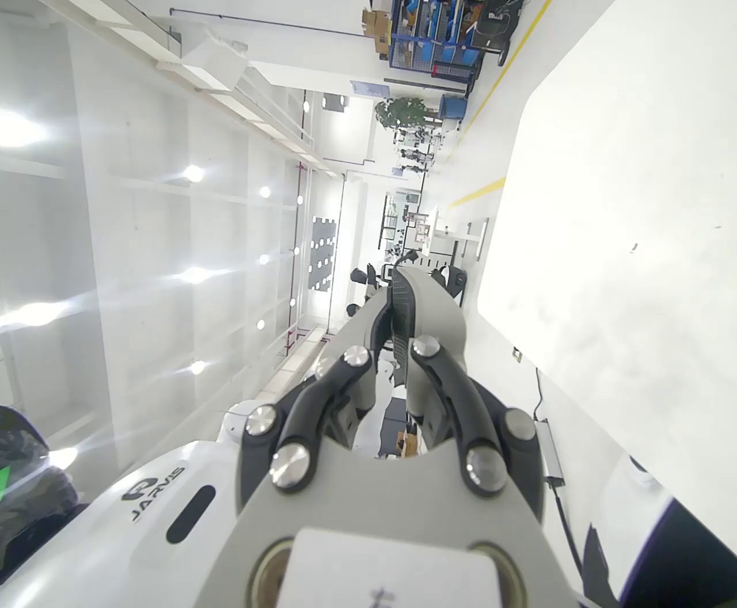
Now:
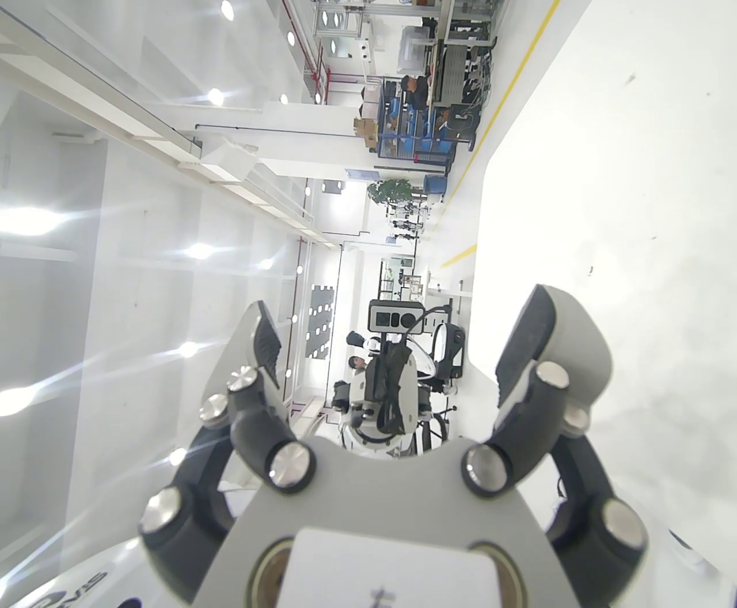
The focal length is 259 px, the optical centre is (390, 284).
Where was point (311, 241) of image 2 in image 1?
[312, 168]
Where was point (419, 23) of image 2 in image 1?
out of view
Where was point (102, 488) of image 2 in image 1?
[134, 390]
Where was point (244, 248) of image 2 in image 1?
[241, 172]
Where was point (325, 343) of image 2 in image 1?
[327, 276]
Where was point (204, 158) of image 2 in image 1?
[186, 57]
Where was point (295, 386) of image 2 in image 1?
[299, 314]
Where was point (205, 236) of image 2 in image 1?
[197, 156]
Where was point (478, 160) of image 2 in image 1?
[508, 79]
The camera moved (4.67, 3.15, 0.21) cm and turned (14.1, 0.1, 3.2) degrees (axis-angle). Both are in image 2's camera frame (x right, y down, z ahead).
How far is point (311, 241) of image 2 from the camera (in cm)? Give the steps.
Match in image 1: (312, 168)
Lens distortion: small
With the camera's turn undone = (312, 168) rotated by (-14.1, -0.1, -3.2) degrees = (313, 242)
Shift in x = 313 - 311 = 2 px, too small to triangulate
Depth by eye ≈ 839.7 cm
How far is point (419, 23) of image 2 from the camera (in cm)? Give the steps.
Match in image 1: out of view, so can't triangulate
Depth by eye ≈ 357.8 cm
